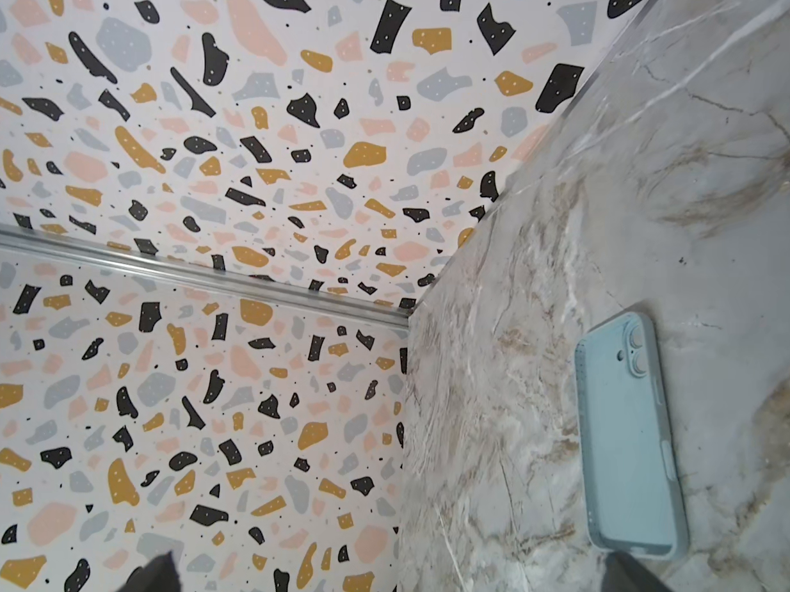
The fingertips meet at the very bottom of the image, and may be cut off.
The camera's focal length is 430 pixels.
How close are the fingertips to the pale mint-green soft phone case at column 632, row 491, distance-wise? 25.4cm
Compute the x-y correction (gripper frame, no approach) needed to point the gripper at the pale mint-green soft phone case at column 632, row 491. right by 15.9cm, then down by 13.0cm
